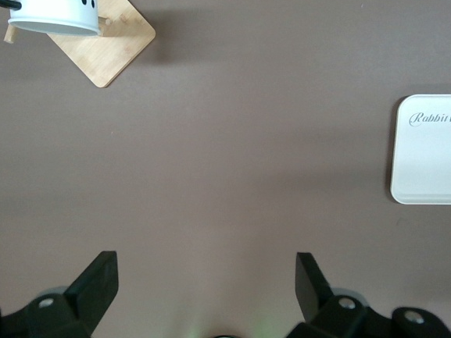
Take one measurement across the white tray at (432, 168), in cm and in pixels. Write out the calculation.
Actual size ≈ 22.2 cm
Opposite edges: (432, 94), (432, 204)
Size in the image = 204 - 94 = 110 px
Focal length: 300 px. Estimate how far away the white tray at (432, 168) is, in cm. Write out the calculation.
Distance = focal length * actual size / size in the image = 300 * 22.2 / 110 = 60.5 cm
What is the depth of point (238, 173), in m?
0.629
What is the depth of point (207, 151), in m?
0.623
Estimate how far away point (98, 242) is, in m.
0.668
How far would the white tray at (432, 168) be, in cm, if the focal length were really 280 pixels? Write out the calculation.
Distance = focal length * actual size / size in the image = 280 * 22.2 / 110 = 56.5 cm
